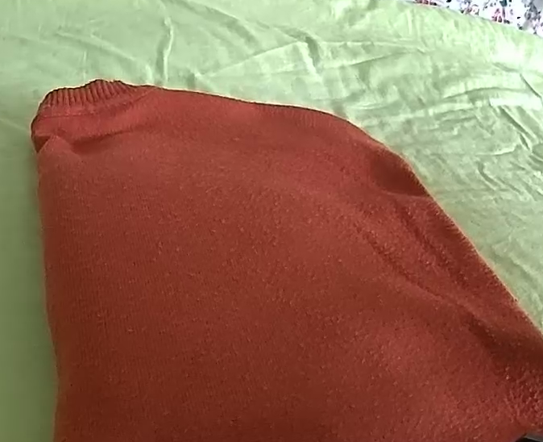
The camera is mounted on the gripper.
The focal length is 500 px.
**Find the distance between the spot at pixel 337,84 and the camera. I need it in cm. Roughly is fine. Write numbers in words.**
Fifty centimetres

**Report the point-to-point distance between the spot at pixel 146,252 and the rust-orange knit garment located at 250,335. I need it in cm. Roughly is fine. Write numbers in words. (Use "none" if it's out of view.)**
Six centimetres

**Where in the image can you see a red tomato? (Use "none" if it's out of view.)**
none

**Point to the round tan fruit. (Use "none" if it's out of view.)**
none

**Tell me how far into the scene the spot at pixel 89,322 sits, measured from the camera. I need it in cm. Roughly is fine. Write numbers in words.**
Nineteen centimetres

